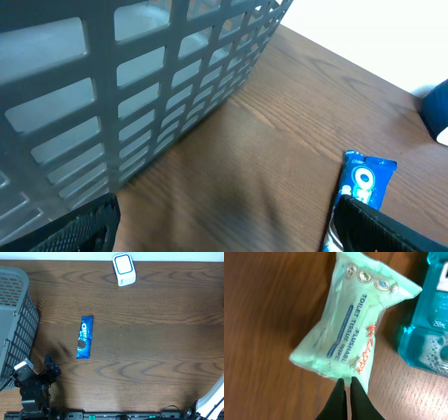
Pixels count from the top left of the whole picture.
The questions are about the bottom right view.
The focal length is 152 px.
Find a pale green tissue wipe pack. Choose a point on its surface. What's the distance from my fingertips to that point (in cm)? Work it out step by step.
Where the fingertips would meet: pixel (343, 391), depth ≈ 9.5 cm
Pale green tissue wipe pack: pixel (352, 322), depth ≈ 12.2 cm
Ahead = object depth − fingertip depth = 12.2 − 9.5 = 2.7 cm
Right of the fingertips ≈ 0.7 cm
Down from the fingertips ≈ -4.5 cm
Total distance = √(ahead² + right² + down²) = √(2.7² + 0.7² + (-4.5)²) = 5.3 cm
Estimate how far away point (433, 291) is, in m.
0.136
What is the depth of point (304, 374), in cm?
17.2
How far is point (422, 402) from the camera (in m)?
0.171
